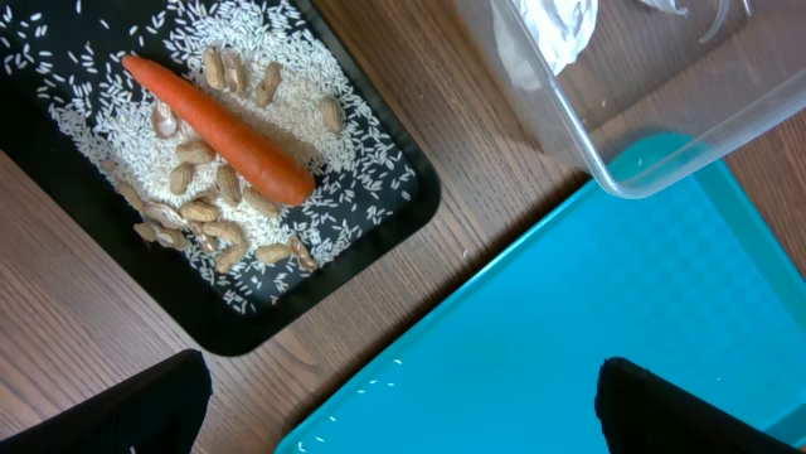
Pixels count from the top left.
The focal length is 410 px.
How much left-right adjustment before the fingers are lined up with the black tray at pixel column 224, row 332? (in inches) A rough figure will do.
Left: 5 in.
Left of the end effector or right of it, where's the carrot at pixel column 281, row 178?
Left.
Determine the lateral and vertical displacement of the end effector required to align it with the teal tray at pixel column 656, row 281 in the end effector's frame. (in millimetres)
Right: 193 mm, down: 101 mm.
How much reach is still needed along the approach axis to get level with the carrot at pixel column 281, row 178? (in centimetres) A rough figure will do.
17 cm.
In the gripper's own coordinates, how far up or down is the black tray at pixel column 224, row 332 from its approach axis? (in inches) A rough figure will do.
Down: 5 in.
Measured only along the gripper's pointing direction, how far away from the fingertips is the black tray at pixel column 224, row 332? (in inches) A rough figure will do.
6 in.
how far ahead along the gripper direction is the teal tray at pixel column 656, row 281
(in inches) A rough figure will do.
7 in.
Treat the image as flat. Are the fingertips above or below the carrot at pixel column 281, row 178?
Below.
